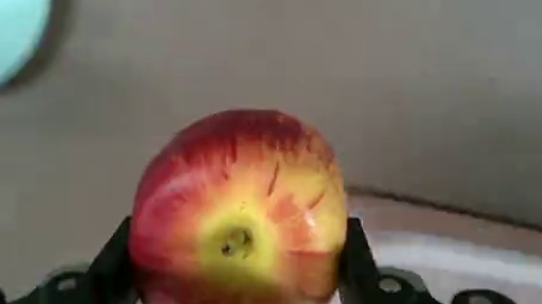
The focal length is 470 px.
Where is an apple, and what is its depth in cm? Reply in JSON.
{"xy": [238, 224], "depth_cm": 12.0}
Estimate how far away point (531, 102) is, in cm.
41.0
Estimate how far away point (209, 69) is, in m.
0.408
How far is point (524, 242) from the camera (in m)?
0.366
